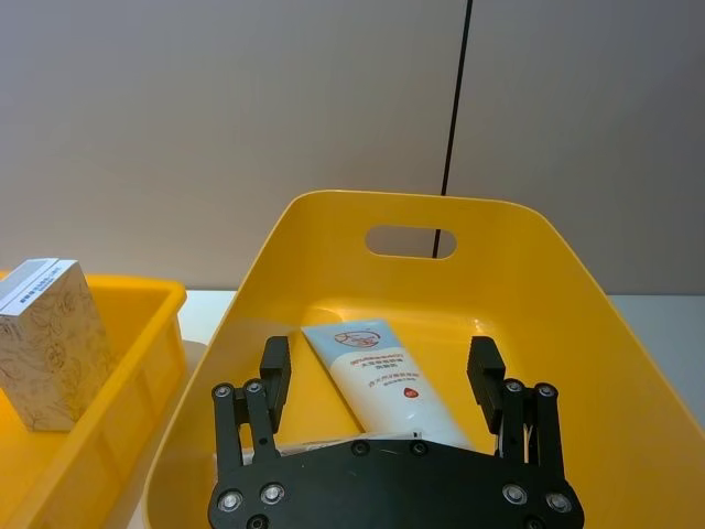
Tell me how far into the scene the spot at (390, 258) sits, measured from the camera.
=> 39.3 cm
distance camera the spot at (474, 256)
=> 38.4 cm
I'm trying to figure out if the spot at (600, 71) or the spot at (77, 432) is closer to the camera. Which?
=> the spot at (77, 432)
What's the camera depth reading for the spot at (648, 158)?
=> 38.4 cm
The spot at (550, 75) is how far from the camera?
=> 34.7 cm
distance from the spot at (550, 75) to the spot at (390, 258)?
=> 19.9 cm
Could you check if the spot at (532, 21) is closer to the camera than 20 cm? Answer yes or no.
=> no
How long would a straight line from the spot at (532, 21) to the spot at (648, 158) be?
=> 16.6 cm
